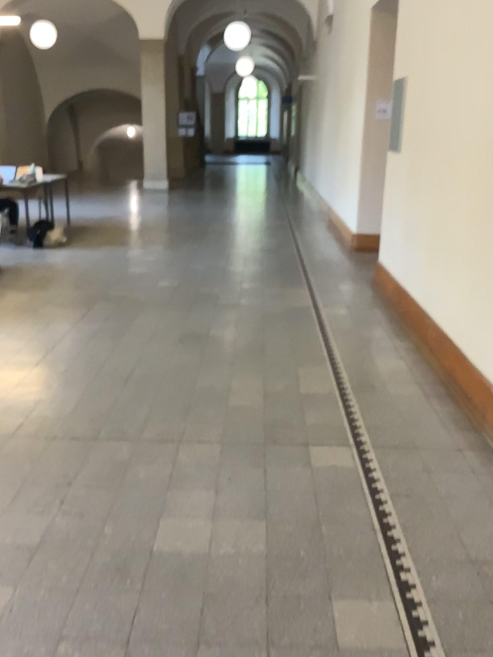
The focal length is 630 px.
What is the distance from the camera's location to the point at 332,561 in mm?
2197

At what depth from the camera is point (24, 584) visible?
2049 millimetres

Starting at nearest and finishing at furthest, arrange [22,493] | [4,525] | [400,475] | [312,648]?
[312,648]
[4,525]
[22,493]
[400,475]

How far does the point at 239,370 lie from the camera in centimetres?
389

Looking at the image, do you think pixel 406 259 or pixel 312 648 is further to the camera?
pixel 406 259

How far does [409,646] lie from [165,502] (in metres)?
1.06

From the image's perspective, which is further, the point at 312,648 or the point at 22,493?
the point at 22,493

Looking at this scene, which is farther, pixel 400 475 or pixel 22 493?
pixel 400 475

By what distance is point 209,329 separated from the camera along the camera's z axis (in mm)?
4652

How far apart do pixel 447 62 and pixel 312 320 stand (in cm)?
203

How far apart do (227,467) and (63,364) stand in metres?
1.58

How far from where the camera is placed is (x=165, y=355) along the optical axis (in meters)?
4.11

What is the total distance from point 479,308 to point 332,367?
1.00m

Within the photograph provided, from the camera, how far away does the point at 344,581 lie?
2099mm

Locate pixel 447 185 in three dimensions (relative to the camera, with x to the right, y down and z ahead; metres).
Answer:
(1.26, -0.90, 3.96)

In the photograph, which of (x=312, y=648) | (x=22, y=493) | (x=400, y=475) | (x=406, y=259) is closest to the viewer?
(x=312, y=648)

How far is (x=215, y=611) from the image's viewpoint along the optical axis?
6.44ft

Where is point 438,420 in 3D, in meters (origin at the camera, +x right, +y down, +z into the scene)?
(0.98, 0.47, 3.25)

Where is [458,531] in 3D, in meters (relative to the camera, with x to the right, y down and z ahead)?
(0.79, 0.75, 2.37)

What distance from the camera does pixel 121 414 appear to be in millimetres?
3261

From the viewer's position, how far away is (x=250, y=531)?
2350mm

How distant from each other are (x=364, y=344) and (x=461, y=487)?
182cm

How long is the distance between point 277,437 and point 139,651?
54.6 inches
